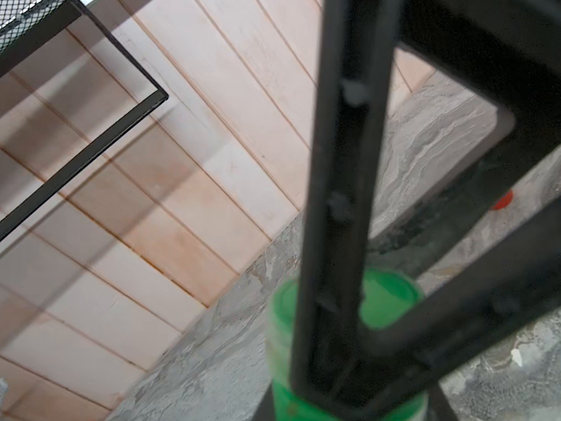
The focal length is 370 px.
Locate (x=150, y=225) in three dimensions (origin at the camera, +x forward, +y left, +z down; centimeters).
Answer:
(54.6, 16.8, 1.5)

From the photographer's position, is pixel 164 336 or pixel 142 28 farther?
pixel 164 336

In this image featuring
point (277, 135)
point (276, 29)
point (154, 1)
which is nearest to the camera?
point (154, 1)

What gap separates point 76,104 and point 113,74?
0.172ft

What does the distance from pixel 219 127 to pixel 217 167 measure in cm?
5.4

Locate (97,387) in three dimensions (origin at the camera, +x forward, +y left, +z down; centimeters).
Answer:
(58.7, 23.9, 22.1)

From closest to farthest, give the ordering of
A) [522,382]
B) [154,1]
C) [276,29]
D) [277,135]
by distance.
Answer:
[522,382]
[154,1]
[276,29]
[277,135]

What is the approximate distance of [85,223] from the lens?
1.718 ft

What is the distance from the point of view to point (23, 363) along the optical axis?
0.55 metres

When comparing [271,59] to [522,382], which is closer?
[522,382]

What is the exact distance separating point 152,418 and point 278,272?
0.716ft

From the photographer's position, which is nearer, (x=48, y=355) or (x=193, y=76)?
(x=193, y=76)

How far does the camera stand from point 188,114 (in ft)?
1.71

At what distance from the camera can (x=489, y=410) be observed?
256 mm

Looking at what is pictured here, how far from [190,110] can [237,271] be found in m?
0.24

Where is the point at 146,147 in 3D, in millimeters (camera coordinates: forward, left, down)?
(519, 168, -80)

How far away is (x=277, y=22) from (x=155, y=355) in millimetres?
483

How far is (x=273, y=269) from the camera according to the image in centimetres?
52.4

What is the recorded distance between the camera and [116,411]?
57.8 cm

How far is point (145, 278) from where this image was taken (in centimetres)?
56.4

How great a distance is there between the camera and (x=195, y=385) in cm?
49.7

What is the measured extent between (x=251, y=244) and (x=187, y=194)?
12.0cm

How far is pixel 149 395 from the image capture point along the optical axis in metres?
0.55
